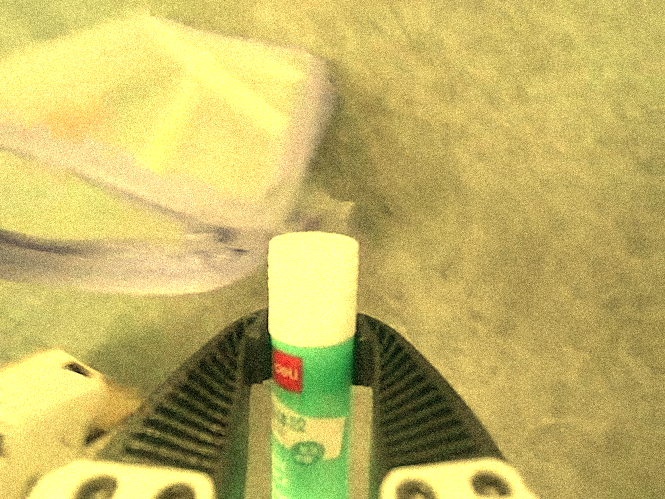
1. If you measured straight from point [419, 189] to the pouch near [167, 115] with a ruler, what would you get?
6.7 inches
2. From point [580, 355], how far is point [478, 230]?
3.7 inches
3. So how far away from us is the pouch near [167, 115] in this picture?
12.1 inches
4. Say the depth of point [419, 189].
11.5 inches
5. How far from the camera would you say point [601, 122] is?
11.3 inches
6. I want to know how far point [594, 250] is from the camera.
11.1 inches
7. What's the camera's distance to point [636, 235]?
11.1 inches
